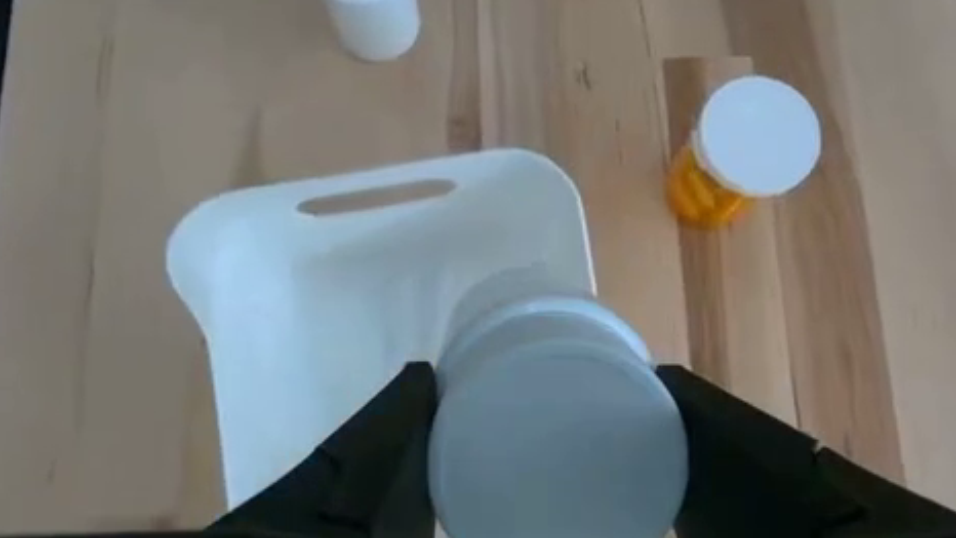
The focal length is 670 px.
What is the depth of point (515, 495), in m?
0.082
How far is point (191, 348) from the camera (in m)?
0.289
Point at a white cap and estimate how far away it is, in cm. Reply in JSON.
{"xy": [758, 130], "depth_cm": 24.3}
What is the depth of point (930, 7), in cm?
32.8
